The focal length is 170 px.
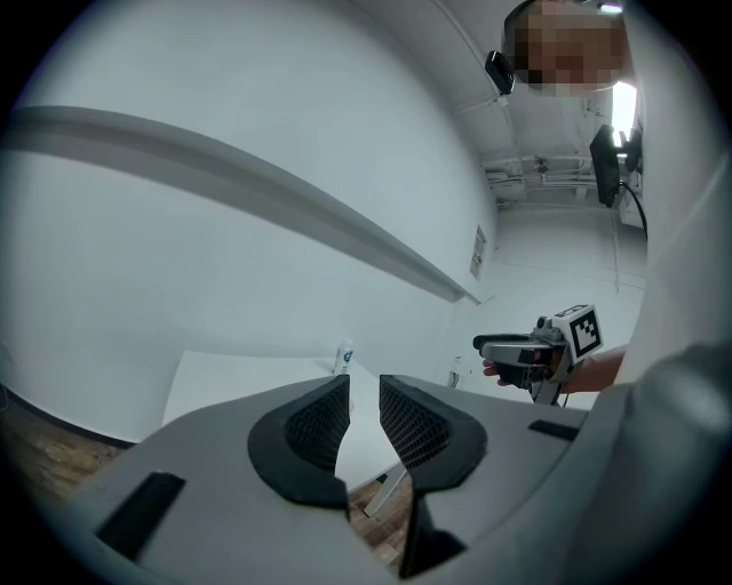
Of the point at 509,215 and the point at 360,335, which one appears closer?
the point at 360,335

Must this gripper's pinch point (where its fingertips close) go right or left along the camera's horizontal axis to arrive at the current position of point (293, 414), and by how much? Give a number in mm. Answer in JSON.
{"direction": "left", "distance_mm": 40}

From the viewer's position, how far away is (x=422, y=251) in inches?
41.31

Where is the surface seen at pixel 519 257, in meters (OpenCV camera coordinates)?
(2.132, -0.499, 1.964)

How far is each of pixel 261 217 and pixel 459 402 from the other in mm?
800

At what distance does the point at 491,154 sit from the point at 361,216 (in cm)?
211.9

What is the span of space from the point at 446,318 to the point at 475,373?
3.651ft

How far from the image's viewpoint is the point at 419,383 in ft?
0.31

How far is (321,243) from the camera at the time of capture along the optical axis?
0.79m

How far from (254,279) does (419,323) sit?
125.1cm

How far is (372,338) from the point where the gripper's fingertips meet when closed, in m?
1.03

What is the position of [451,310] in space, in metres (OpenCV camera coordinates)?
(0.923, 0.194, 1.824)

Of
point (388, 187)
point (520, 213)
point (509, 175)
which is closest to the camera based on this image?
point (388, 187)

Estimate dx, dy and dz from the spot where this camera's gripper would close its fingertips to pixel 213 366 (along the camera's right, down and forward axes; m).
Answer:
(-0.555, 0.206, 0.353)

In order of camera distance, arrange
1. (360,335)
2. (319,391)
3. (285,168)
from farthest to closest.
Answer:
(360,335) → (285,168) → (319,391)

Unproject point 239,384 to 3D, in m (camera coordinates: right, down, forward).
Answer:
(-0.418, 0.298, 0.447)

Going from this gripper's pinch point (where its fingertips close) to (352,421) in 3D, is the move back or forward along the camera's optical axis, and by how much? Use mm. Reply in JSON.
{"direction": "forward", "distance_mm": 370}

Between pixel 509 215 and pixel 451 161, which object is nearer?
pixel 451 161

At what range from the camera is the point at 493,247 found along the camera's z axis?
2.21 metres

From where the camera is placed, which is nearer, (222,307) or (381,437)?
(381,437)

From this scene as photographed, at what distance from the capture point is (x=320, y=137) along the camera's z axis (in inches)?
21.02

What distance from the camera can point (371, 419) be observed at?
50.8 cm

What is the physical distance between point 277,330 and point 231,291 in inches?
10.25

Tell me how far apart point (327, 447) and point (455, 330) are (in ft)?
6.94

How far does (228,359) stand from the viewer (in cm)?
54.1

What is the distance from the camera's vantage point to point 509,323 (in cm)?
192.2

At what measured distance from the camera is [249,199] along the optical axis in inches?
22.01
